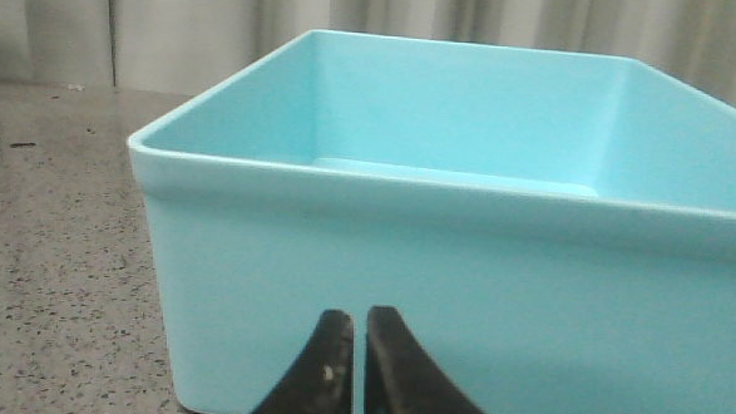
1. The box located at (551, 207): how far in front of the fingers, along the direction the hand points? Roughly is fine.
6 cm
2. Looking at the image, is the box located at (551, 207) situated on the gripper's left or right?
right
